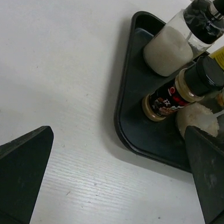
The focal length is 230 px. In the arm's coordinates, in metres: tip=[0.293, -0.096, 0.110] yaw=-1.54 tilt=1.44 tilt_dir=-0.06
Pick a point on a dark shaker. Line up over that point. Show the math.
Dark shaker: pixel (181, 92)
Where the gripper would land: (63, 166)
Error right in the image ≈ 0.098 m
Error up in the image ≈ 0.080 m
Image right, in the arm's axes = (cos(yaw), sin(yaw)) = (cos(-1.54), sin(-1.54)) = (0.031, -1.000)
Image up, in the arm's axes = (-sin(yaw), cos(yaw)) = (1.000, 0.031)
Move = error right * image right + error up * image up = 0.098 * (0.031, -1.000) + 0.080 * (1.000, 0.031) = (0.083, -0.096) m
New position = tip + move = (0.293, -0.096) + (0.083, -0.096) = (0.376, -0.192) m
Length of the move = sqrt(0.083^2 + (-0.096)^2) = 0.127 m
Lined up before moving (within 0.02 m)? 0.127 >= 0.02, so no
